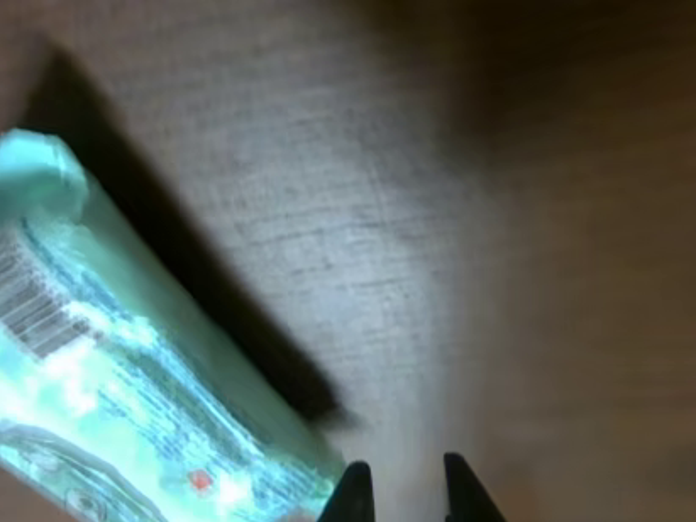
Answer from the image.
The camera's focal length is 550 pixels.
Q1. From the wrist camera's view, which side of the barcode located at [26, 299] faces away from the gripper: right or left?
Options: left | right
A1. left

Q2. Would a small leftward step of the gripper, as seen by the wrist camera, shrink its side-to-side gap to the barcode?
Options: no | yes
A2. yes

